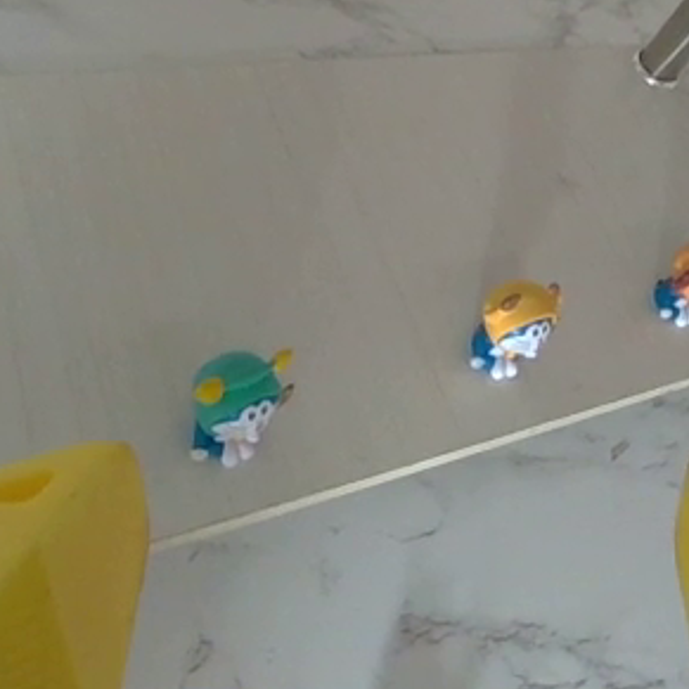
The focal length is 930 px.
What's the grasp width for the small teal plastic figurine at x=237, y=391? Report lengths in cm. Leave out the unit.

2.6

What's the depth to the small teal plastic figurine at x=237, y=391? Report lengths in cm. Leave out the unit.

29.2

